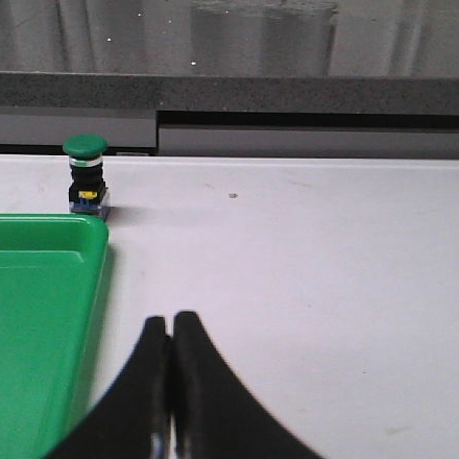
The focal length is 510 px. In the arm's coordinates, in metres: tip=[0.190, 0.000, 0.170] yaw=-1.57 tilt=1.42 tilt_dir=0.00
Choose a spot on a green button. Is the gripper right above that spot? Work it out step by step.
Green button: at (81, 146)
Where the gripper would land: below the image
Offset right in the image ≈ -0.079 m
Offset up in the image ≈ 0.326 m
Image right, in the arm's axes = (cos(yaw), sin(yaw)) = (cos(-1.57), sin(-1.57)) = (0.001, -1.000)
Image up, in the arm's axes = (-sin(yaw), cos(yaw)) = (1.000, 0.001)
Move = offset right × image right + offset up × image up = -0.079 × (0.001, -1.000) + 0.326 × (1.000, 0.001) = (0.326, 0.079) m
Goal = tip + move = (0.190, 0.000) + (0.326, 0.079) = (0.516, 0.079) m
Distance to move = √(0.326² + 0.079²) = 0.335 m
Lined up (within 0.02 m)? 0.335 ≥ 0.02, so no
